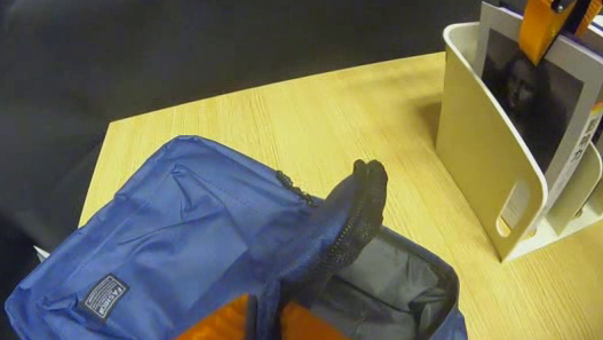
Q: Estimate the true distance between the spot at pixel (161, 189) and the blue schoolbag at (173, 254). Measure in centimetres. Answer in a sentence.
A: A straight line from the spot at pixel (161, 189) to the blue schoolbag at (173, 254) would be 8.2 centimetres long.
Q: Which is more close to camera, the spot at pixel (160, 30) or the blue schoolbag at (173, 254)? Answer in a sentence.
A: Between the spot at pixel (160, 30) and the blue schoolbag at (173, 254), the one closer to the camera is the blue schoolbag at (173, 254).
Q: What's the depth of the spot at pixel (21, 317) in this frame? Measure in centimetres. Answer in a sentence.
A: The depth of the spot at pixel (21, 317) is 23.2 centimetres.
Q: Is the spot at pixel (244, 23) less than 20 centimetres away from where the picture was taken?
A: no
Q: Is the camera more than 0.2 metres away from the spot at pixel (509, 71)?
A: yes
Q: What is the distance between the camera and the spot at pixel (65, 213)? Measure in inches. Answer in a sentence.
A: The spot at pixel (65, 213) sits 26.0 inches from the camera.
